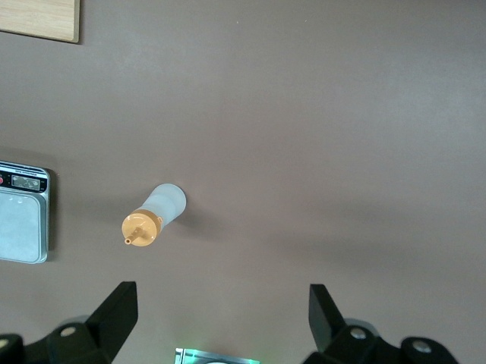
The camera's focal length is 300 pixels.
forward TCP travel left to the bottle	33.4 centimeters
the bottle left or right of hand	Left
